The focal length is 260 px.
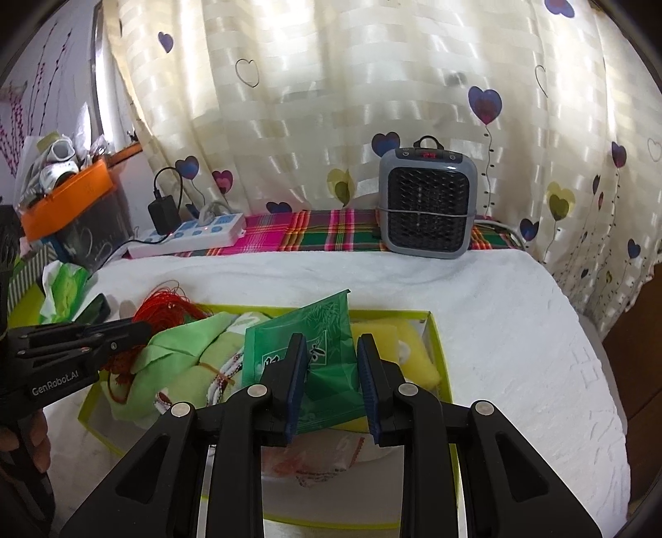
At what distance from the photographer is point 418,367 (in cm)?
14.7

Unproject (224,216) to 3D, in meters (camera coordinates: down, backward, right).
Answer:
(-0.110, -0.424, -0.190)

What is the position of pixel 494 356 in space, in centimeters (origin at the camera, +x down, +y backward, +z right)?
(6.8, -17.8, 14.3)

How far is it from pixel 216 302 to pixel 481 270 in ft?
1.015

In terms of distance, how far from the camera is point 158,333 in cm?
14.9

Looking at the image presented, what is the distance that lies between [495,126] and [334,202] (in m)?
0.321

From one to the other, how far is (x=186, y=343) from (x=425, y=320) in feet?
0.579

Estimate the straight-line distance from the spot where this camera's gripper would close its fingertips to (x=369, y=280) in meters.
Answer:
0.161

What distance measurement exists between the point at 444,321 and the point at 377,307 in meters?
0.066

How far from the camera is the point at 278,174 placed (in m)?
0.403

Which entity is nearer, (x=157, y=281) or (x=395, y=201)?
(x=395, y=201)

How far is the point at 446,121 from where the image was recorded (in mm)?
315

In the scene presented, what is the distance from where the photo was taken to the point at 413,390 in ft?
0.249

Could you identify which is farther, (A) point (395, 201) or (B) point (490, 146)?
(B) point (490, 146)

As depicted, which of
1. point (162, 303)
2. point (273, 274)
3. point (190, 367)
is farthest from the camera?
point (273, 274)

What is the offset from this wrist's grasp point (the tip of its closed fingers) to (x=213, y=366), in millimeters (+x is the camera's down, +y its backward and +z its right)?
(22, -18, -77)

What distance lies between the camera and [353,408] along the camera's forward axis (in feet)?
0.331

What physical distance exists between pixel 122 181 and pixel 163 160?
8.28 inches

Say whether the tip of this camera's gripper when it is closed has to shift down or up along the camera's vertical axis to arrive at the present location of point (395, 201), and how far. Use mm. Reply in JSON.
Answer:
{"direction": "up", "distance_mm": 125}

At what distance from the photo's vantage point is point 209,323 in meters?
0.164

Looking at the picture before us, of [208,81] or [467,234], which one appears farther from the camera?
[208,81]

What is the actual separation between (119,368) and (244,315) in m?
0.111

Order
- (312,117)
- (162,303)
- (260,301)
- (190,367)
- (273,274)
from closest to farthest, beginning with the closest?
(190,367) → (162,303) → (260,301) → (273,274) → (312,117)

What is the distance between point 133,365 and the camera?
134 mm

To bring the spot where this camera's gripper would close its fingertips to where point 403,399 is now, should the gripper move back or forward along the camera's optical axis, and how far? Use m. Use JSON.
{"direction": "back", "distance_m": 0.057}

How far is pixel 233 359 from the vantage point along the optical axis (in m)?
0.151

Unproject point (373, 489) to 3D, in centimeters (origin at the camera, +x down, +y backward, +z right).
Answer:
(12.9, -11.3, 2.7)
